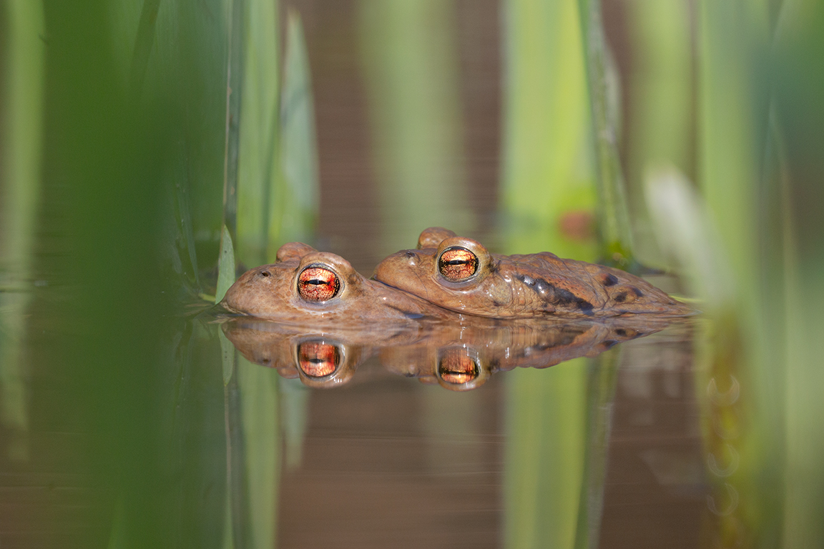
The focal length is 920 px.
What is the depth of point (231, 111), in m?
0.210
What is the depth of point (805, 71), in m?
0.121
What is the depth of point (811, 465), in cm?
11.7
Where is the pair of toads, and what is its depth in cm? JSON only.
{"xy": [439, 287], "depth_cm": 20.0}
